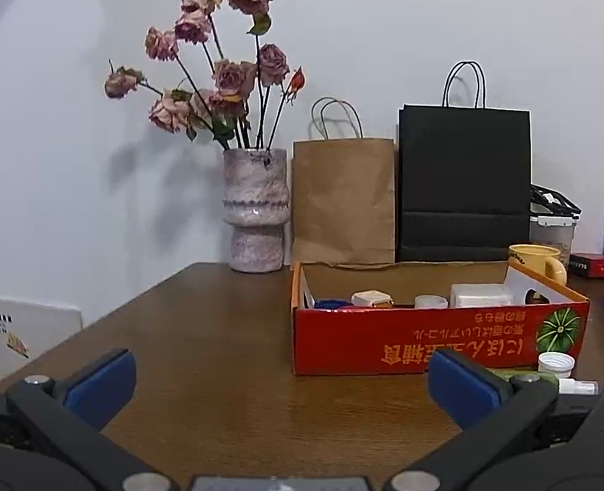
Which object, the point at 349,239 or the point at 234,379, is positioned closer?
the point at 234,379

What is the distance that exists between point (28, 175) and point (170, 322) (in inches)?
30.16

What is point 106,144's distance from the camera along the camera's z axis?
3.293 feet

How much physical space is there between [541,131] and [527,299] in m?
0.473

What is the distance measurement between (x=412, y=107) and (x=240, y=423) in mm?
651

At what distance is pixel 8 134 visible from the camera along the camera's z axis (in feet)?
3.412

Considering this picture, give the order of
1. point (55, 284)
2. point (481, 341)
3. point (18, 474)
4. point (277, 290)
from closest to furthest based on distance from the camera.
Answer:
point (18, 474)
point (481, 341)
point (277, 290)
point (55, 284)

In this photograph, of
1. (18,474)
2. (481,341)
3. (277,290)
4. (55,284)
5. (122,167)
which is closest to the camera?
(18,474)

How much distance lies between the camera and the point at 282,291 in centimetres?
74.5

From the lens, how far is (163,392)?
0.399 m

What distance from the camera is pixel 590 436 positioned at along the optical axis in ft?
0.217

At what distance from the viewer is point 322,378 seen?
43.9 centimetres

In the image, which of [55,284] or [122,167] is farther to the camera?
[55,284]

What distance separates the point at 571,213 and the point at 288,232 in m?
0.581

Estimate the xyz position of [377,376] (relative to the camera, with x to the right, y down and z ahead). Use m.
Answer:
(0.076, 0.130, 0.439)

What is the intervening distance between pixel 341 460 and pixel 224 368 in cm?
19.2

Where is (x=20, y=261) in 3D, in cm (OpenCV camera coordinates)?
(-77.2, 4.6, 109.5)

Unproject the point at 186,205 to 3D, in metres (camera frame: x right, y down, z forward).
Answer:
(-0.258, -0.088, 1.001)

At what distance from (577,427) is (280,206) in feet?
2.664

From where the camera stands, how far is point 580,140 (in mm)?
849

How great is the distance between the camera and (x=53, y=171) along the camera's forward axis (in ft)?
3.400

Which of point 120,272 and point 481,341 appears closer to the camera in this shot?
point 481,341

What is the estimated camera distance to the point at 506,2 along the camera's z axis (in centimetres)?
82.2
